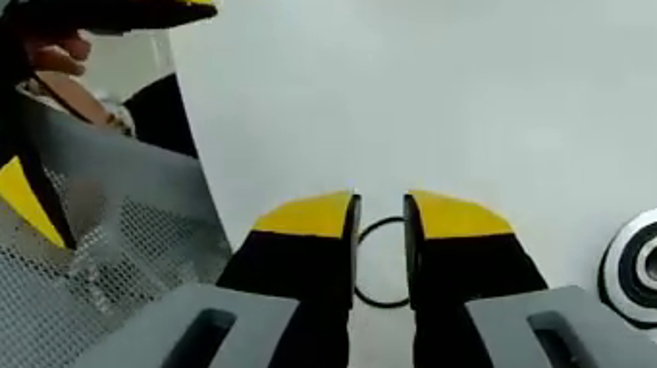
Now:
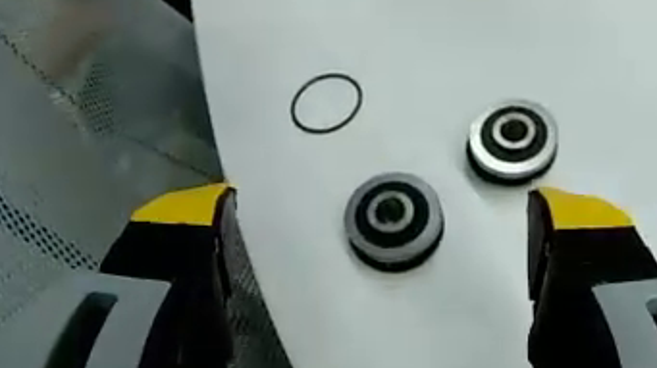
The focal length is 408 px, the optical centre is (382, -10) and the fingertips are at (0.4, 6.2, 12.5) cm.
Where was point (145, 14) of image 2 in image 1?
[140, 170]
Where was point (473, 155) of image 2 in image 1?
[608, 296]
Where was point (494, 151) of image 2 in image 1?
[638, 295]
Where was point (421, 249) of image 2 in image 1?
out of view
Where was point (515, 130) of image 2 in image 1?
out of view
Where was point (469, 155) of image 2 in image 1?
[602, 294]
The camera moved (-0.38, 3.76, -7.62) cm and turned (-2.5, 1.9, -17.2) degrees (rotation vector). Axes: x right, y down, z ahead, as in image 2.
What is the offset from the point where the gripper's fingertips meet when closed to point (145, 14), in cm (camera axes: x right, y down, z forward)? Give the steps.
Same point in image 1: (140, 170)
Lens distortion: too large to triangulate
Depth: about 29.8 cm
Right of the camera: about -19.8 cm
Down from the camera: about 1.9 cm
Offset = (right, down, depth) - fingertips = (-19.8, 1.9, 29.8) - (0.4, 6.2, 12.5) = (-20.2, -4.3, 17.3) cm
Between the fingers? no
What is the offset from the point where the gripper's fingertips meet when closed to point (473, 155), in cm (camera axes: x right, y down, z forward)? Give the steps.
Same point in image 1: (608, 296)
Lens distortion: too large to triangulate
Depth: about 16.9 cm
Right of the camera: about 4.0 cm
Down from the camera: about 7.4 cm
Offset = (right, down, depth) - fingertips = (4.0, 7.4, 16.9) - (0.4, 6.2, 12.5) = (3.6, 1.2, 4.4) cm
Between the fingers? no
